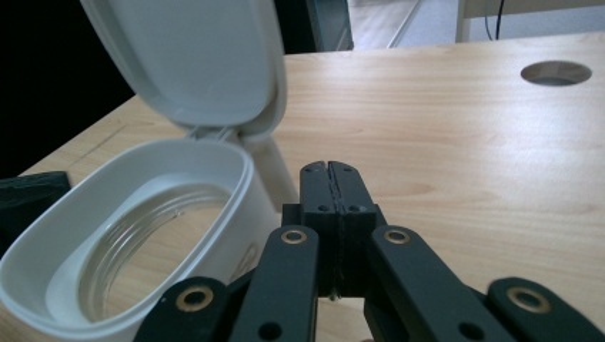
<question>How much farther off is the point at [498, 217] than the point at [445, 277]?</question>
<answer>about 0.122 meters</answer>
<question>Work out how far the point at [311, 90] is from the point at [328, 107].</question>
<answer>about 0.049 meters</answer>
<question>I'd like the distance from the camera to the point at [328, 107].</question>
<answer>about 0.324 meters</answer>
<question>Depth estimate for the point at [380, 126], please.</question>
<answer>about 0.277 meters</answer>
